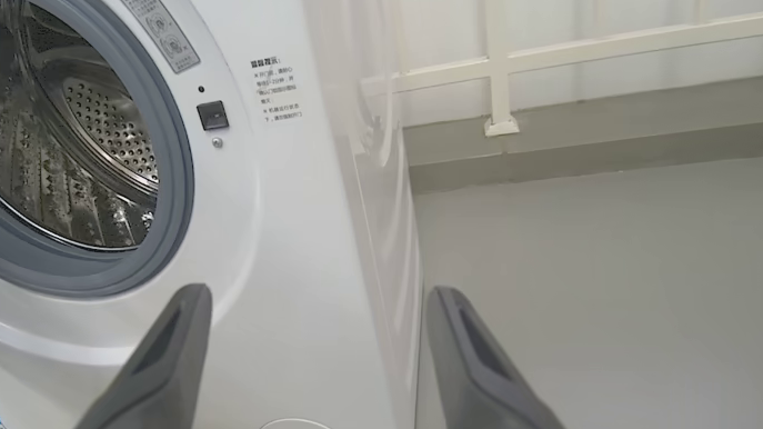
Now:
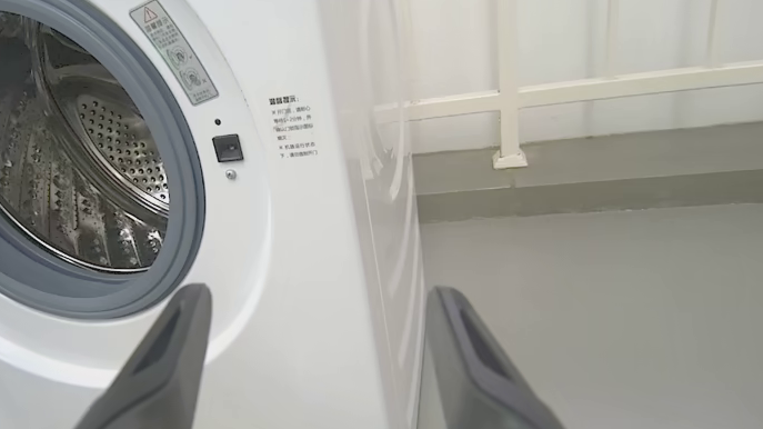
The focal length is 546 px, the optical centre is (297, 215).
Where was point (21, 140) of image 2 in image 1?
[9, 126]
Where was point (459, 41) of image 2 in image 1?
[446, 10]
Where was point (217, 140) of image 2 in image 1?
[201, 108]
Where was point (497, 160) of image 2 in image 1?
[488, 128]
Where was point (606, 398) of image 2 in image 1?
[604, 355]
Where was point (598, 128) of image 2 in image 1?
[589, 92]
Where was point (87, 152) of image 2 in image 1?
[75, 136]
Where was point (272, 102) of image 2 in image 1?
[254, 65]
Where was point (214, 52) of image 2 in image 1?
[194, 18]
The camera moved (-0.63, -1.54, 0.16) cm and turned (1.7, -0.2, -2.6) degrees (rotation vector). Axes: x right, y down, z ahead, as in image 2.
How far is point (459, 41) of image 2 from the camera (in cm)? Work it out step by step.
In image 1: (446, 10)
Lens distortion: small
Without the rotation = (446, 10) rotated by (-1.7, 0.2, 2.6) degrees = (455, 35)
Parallax in y = 35 - 41 = -6 px, too small to triangulate
Estimated depth ≈ 111.6 cm
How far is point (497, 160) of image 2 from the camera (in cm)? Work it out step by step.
In image 1: (488, 128)
Lens distortion: small
Without the rotation = (488, 128) rotated by (-1.7, 0.2, 2.6) degrees = (493, 153)
Parallax in y = 153 - 160 = -7 px, too small to triangulate
Estimated depth ≈ 116.9 cm
